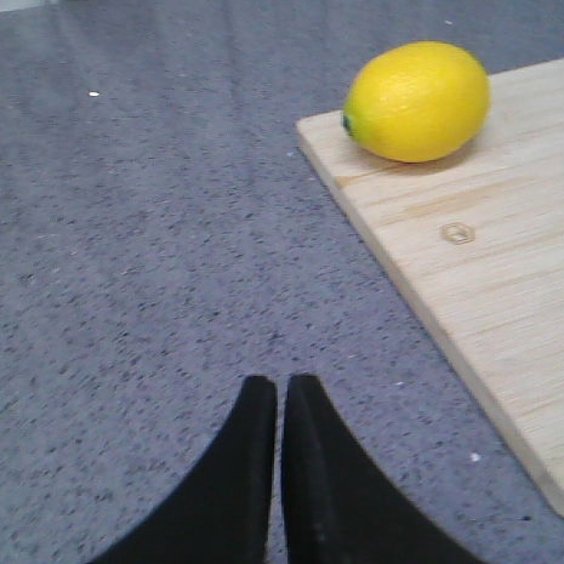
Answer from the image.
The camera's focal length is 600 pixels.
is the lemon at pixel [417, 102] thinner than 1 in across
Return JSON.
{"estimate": false}
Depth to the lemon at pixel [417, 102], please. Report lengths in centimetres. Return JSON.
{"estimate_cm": 31.1}
